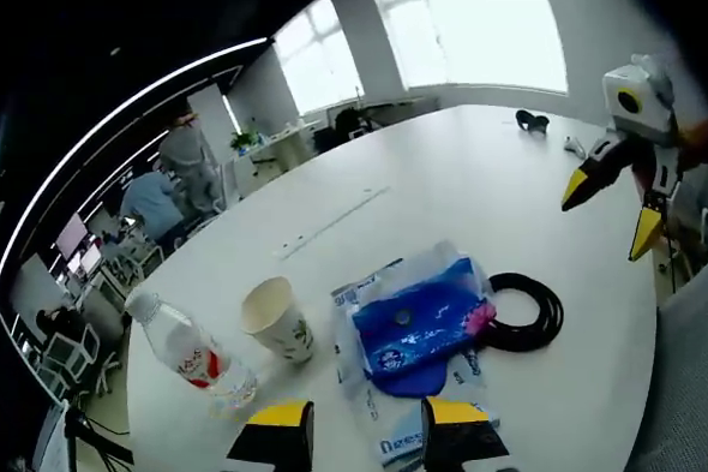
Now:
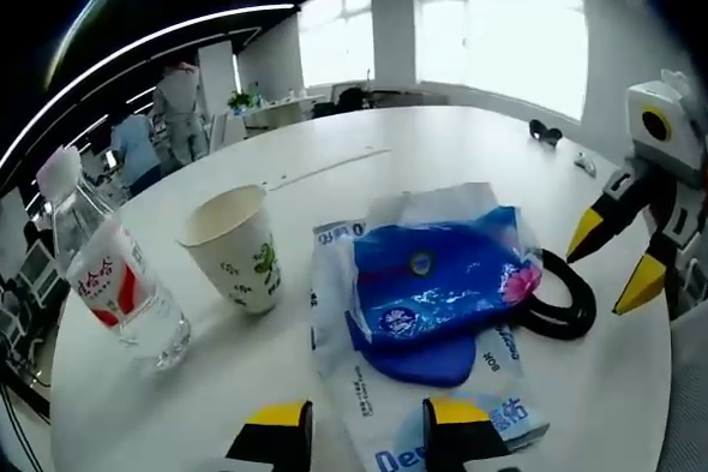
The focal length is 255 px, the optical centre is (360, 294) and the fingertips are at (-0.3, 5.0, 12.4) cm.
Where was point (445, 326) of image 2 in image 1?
[421, 359]
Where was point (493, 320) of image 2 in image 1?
[459, 348]
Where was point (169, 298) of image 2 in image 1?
[239, 362]
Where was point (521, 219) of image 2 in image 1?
[478, 265]
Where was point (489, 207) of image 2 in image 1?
[451, 261]
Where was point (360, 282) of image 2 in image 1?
[362, 338]
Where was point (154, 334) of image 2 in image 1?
[230, 386]
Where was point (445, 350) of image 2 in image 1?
[424, 373]
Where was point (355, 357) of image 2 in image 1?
[368, 384]
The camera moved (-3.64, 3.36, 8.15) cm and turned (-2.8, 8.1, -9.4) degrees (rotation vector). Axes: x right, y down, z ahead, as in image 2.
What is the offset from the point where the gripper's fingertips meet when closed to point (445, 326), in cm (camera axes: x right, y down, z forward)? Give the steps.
In image 1: (421, 359)
Lens distortion: small
Without the rotation = (421, 359) rotated by (2.8, -8.1, 9.4) degrees = (374, 351)
Shift in x = 374 - 445 = -71 px
Pixels from centre = 374 - 360 = 14 px
Depth = (focal length * move right - pixels from centre * move ahead) / shift = (255 * (-3.64) - 14 * 8.15) / (-71) = (-928.2 - 114.1) / (-71) = -1042.3 / (-71) = 14.7 cm
Right of the camera ≈ 5.1 cm
Down from the camera ≈ 1.9 cm
From the fingertips = (right, down, depth) - fingertips = (5.1, 1.9, 14.7) - (-0.3, 5.0, 12.4) = (5.4, -3.1, 2.3) cm
Between the fingers? no
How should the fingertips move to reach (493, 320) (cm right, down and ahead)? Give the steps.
In image 1: (459, 348)
Lens distortion: significant, but it mostly cancels in the depth
Without the rotation = (459, 348) rotated by (2.8, -8.1, 9.4) degrees = (410, 345)
Shift in x = 410 - 493 = -83 px
Pixels from centre = 410 - 360 = 50 px
Depth = (focal length * move right - pixels from centre * move ahead) / shift = (255 * (-3.64) - 50 * 8.15) / (-83) = (-928.2 - 407.5) / (-83) = -1335.7 / (-83) = 16.1 cm
Right of the camera ≈ 9.4 cm
Down from the camera ≈ 1.8 cm
From the fingertips = (right, down, depth) - fingertips = (9.4, 1.8, 16.1) - (-0.3, 5.0, 12.4) = (9.7, -3.2, 3.7) cm
Between the fingers? no
